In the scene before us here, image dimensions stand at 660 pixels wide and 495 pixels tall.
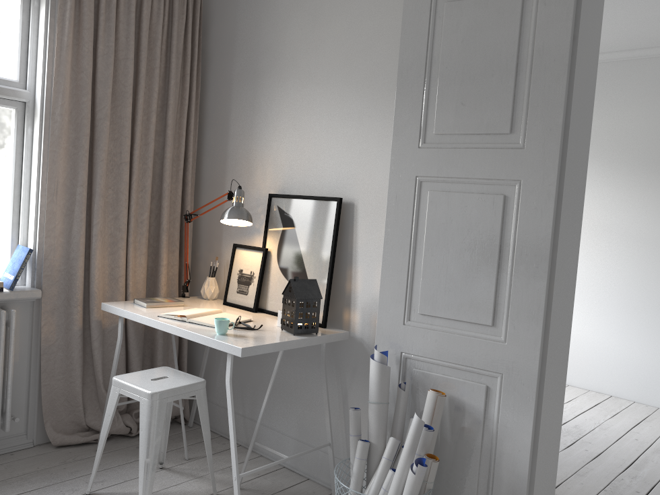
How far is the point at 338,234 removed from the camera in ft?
9.37

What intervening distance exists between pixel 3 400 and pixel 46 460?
0.36 metres

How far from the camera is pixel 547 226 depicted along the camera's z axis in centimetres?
213

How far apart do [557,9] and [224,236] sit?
2.08 meters

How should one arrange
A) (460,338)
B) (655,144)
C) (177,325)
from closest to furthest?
(460,338) < (177,325) < (655,144)

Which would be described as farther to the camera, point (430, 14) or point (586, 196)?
point (586, 196)

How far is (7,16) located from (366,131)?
1857 millimetres

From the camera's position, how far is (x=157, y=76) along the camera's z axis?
329cm

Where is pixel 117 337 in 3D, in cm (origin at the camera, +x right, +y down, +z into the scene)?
(-115, 49, 322)

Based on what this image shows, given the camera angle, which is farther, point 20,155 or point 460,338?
point 20,155

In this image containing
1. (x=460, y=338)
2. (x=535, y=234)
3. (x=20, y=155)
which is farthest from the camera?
(x=20, y=155)

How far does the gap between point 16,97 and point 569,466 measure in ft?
11.6

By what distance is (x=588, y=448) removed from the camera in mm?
3677

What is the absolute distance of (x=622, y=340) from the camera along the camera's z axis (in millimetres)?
4841

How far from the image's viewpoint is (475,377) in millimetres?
2284

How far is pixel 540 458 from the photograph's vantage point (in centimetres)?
223

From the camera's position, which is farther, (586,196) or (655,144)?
(586,196)

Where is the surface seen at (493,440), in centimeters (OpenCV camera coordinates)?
(61, 72, 224)

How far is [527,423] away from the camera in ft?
7.13

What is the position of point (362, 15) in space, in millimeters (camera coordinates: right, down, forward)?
(152, -1079, 2766)

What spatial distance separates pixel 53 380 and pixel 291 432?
1.25 meters

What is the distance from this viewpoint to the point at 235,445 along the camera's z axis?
7.77 feet

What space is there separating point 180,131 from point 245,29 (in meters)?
0.68
